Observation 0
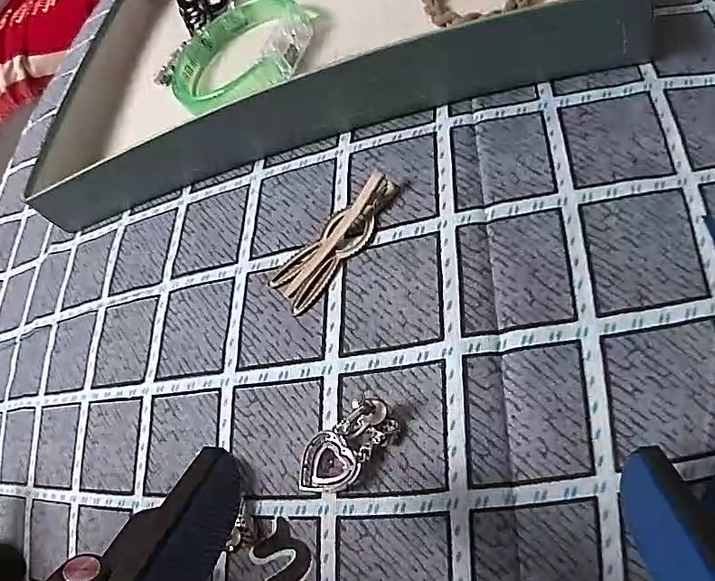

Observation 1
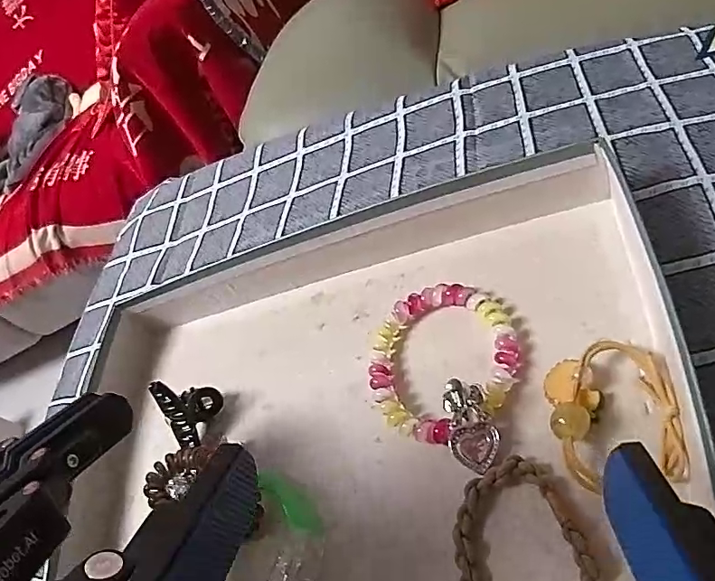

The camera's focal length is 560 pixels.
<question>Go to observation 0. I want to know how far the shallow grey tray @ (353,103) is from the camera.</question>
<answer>20.1 centimeters.</answer>
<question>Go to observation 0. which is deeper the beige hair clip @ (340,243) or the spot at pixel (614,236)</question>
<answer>The beige hair clip @ (340,243).</answer>
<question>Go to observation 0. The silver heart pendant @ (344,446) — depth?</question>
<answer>15.6 centimeters.</answer>
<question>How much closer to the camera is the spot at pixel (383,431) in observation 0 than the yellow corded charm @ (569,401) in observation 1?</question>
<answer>2.5 centimeters.</answer>
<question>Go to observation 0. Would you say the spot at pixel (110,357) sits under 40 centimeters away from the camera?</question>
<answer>Yep.</answer>
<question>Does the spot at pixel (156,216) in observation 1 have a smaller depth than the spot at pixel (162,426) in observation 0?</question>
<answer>Nope.</answer>
